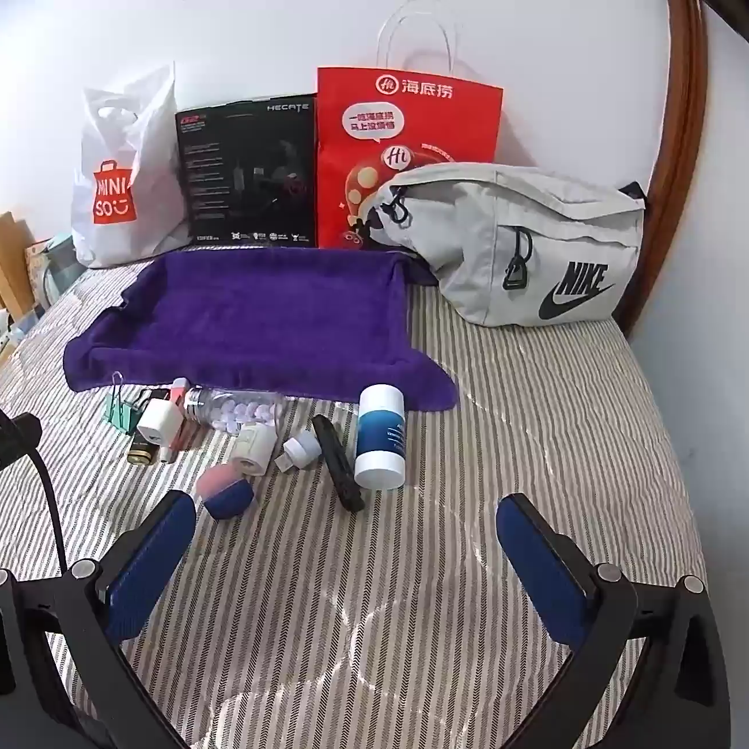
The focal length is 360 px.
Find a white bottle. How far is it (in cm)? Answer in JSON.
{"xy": [381, 438], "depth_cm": 24.6}
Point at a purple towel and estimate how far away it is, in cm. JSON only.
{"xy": [259, 311], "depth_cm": 38.9}
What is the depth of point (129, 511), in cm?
23.0
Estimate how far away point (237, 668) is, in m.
0.164
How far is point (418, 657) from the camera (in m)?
0.173
